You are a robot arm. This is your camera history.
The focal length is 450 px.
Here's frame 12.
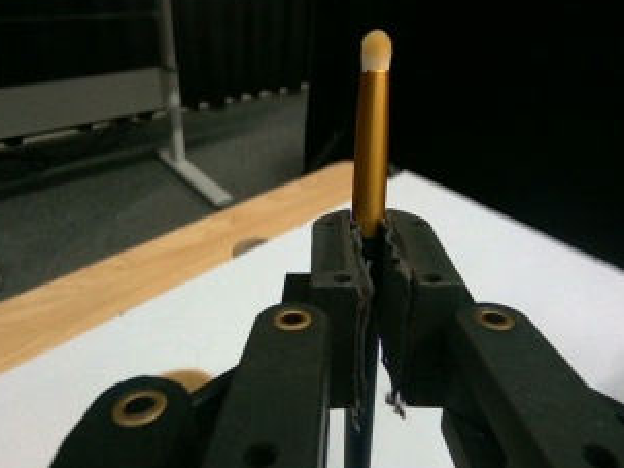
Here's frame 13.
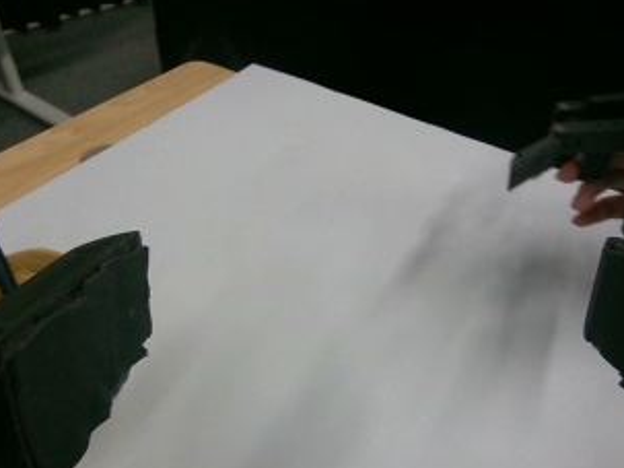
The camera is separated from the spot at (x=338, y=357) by 30 centimeters.
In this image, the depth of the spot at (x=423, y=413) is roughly 28 centimeters.
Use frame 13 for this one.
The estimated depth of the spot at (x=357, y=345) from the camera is 31 centimeters.
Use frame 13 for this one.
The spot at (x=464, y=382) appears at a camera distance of 30 centimeters.
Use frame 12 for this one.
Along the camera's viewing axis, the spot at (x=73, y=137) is 191 centimeters out.
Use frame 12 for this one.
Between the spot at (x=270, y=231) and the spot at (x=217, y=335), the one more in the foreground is the spot at (x=217, y=335).
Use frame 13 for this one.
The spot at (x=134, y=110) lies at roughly 53 centimeters from the camera.
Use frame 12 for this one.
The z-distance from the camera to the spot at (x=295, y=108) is 245 centimeters.
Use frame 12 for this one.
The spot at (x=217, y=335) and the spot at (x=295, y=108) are 223 centimeters apart.
